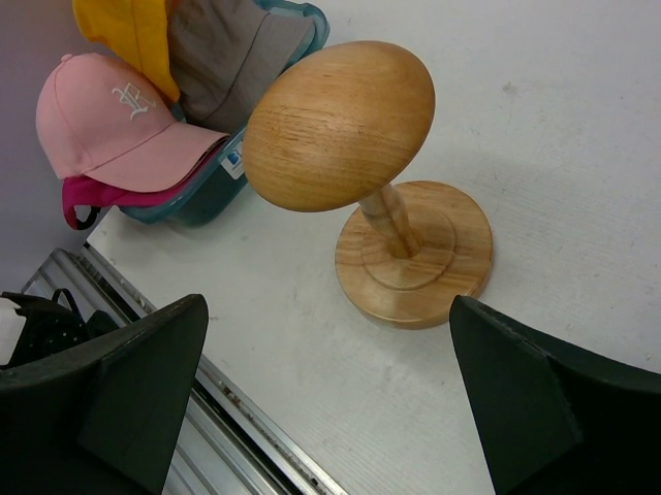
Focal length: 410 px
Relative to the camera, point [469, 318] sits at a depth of 13 cm.
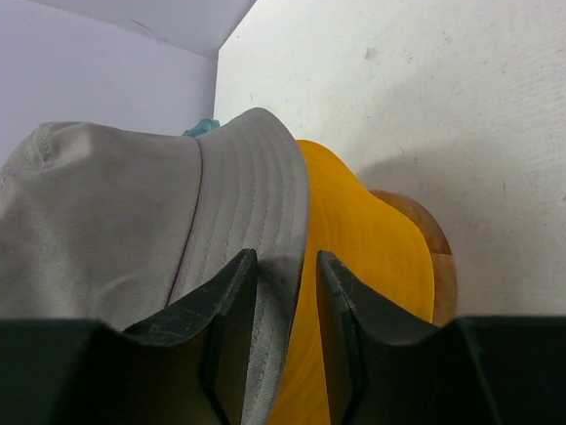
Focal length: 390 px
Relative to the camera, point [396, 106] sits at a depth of 33 cm.
